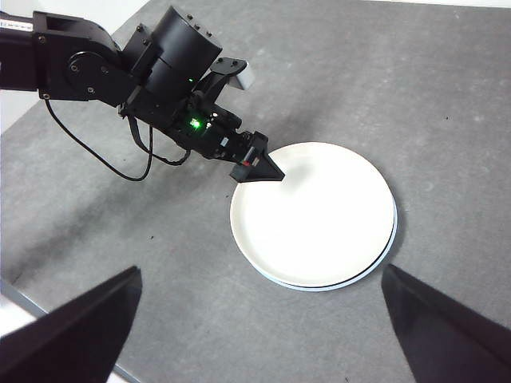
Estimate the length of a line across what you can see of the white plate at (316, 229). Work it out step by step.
True size ~ 20.2 cm
Opposite edges: (260, 271), (370, 164)
Size in the image = sqrt((370 - 260)**2 + (271 - 164)**2) = 153 px
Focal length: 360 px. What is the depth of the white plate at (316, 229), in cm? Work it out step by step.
Depth = focal length * true size / size in the image = 360 * 20.2 / 153 = 47.5 cm
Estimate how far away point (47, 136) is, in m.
0.709
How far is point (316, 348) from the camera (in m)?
0.388
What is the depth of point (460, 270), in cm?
40.2
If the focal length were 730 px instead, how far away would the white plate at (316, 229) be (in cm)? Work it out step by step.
Depth = focal length * true size / size in the image = 730 * 20.2 / 153 = 96.4 cm
